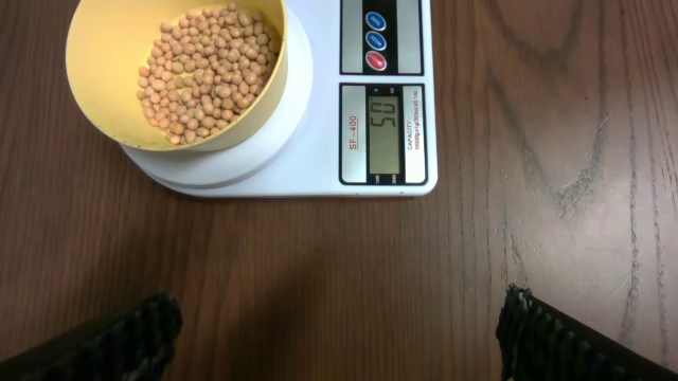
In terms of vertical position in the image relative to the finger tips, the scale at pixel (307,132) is further up.
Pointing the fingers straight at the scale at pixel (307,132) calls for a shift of 2.1 cm left and 0.9 cm up.
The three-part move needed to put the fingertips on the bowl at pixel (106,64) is 13.3 cm left, 5.2 cm up and 13.5 cm forward.
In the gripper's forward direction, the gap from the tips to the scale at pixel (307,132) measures 14.2 cm.
